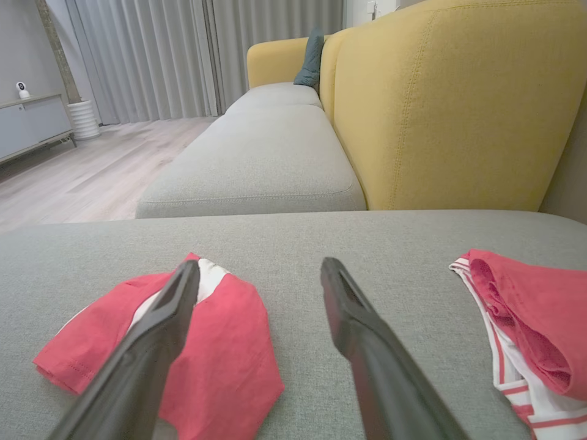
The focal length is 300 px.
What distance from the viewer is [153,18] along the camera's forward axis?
3276 millimetres

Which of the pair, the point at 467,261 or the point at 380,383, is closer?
the point at 380,383

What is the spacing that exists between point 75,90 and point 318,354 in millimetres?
3857

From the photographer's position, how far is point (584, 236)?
446 millimetres

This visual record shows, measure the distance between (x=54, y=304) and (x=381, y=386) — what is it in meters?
0.403

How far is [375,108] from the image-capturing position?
0.696 m

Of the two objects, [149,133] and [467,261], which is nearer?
[467,261]

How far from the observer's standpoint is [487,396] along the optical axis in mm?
231

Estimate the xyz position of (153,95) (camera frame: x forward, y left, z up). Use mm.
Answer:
(3638, 1732, 1551)

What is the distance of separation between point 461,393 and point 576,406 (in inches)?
2.73

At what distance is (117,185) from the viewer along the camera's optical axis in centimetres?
177.4

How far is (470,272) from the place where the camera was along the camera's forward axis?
333 millimetres

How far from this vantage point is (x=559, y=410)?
0.673 feet

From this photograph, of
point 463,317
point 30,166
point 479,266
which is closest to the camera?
point 463,317

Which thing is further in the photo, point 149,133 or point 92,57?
point 92,57

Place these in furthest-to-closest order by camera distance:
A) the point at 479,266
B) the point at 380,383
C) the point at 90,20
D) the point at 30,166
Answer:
the point at 90,20
the point at 30,166
the point at 479,266
the point at 380,383

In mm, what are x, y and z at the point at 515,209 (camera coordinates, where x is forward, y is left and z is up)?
(626, -425, 19)

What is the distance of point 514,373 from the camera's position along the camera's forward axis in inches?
9.56

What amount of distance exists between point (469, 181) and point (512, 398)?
1.494 feet

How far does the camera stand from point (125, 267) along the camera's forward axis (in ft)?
1.234

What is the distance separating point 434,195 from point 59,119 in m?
3.251

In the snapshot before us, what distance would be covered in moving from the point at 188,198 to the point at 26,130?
2532 mm

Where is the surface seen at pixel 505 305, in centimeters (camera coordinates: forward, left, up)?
(27.7, -18.4, -7.6)
